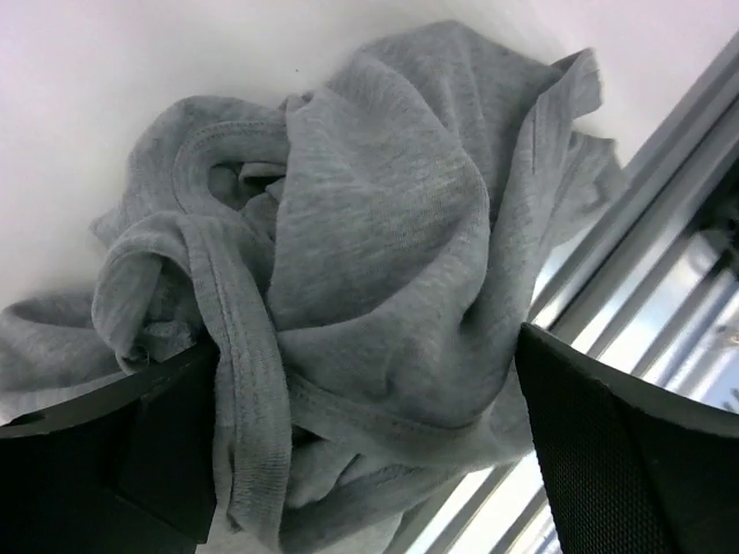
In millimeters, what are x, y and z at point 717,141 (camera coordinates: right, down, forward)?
(193, -77, 252)

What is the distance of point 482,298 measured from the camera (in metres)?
0.130

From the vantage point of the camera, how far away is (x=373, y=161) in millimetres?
128

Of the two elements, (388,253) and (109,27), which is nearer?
(388,253)

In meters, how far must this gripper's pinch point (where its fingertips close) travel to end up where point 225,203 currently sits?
0.072

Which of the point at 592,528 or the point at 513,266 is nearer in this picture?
the point at 592,528

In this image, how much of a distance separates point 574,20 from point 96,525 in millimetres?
267

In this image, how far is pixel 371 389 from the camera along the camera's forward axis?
0.115 meters

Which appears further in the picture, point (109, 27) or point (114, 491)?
point (109, 27)

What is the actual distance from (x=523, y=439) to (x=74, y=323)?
160 mm

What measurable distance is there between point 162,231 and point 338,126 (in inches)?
2.31

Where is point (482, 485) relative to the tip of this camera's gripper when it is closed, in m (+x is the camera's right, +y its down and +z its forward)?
(0.053, 0.086, 0.078)

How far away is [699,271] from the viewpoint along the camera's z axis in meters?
0.252

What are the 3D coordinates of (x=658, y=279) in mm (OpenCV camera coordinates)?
(156, 1, 246)

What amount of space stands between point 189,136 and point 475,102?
101mm

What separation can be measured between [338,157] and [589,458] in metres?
0.096

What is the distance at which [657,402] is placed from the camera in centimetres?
8.3

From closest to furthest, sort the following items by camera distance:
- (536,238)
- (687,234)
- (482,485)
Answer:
(536,238) → (482,485) → (687,234)

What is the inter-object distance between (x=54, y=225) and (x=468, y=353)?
0.159 m

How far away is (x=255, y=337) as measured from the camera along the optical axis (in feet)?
0.357

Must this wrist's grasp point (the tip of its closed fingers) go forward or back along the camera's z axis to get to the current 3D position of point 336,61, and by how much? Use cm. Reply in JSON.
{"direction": "forward", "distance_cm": 4.2}

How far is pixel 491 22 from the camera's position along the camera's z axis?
21.0 centimetres

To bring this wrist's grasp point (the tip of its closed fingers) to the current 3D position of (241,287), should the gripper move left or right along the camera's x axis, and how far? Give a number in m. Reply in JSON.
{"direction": "left", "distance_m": 0.034}

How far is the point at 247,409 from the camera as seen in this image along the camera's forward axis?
0.343 ft

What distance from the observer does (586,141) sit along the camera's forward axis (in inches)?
7.76

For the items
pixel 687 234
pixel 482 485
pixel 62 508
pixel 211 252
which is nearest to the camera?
pixel 62 508

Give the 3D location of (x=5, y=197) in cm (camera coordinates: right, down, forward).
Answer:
(-13.7, -3.0, 16.5)
